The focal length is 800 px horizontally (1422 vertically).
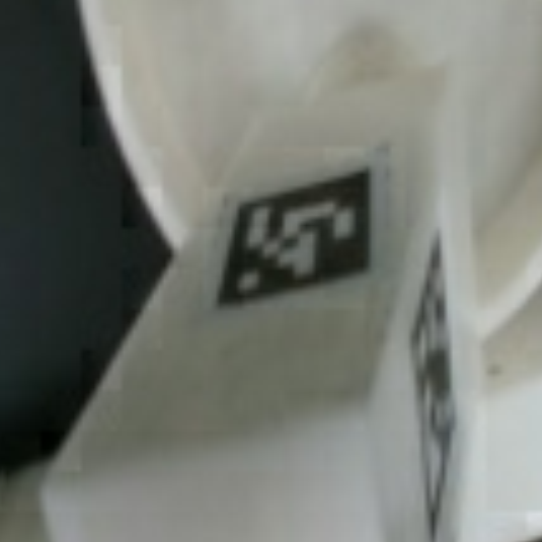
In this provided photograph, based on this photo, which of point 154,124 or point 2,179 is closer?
point 154,124

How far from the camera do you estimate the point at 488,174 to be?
0.163 metres

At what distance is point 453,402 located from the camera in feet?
0.406

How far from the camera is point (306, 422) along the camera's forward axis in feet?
0.270

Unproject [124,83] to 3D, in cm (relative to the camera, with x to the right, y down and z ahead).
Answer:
(-2.6, -1.9, 14.7)

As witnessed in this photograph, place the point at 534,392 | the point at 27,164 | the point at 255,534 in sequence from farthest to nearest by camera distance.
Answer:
1. the point at 27,164
2. the point at 534,392
3. the point at 255,534

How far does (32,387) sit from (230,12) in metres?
0.071

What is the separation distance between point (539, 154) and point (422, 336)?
0.066 metres

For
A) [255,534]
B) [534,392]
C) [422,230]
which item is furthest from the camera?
[534,392]

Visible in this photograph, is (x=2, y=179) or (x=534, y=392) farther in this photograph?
(x=2, y=179)

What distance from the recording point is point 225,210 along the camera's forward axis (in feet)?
0.392

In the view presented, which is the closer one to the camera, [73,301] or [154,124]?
[154,124]

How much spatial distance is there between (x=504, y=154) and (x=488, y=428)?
0.107 feet

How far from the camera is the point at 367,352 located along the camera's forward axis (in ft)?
0.284

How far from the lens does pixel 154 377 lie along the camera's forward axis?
0.095 meters

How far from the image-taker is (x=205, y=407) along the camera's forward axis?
8.8 centimetres

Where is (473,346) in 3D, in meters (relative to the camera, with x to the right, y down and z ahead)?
(0.036, 0.008, 0.139)

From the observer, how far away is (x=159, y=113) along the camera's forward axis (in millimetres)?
157

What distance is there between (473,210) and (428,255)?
0.187 ft

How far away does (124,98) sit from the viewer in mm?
146

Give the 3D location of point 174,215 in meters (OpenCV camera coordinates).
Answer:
(-0.017, -0.006, 0.149)

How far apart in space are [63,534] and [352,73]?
0.092 meters
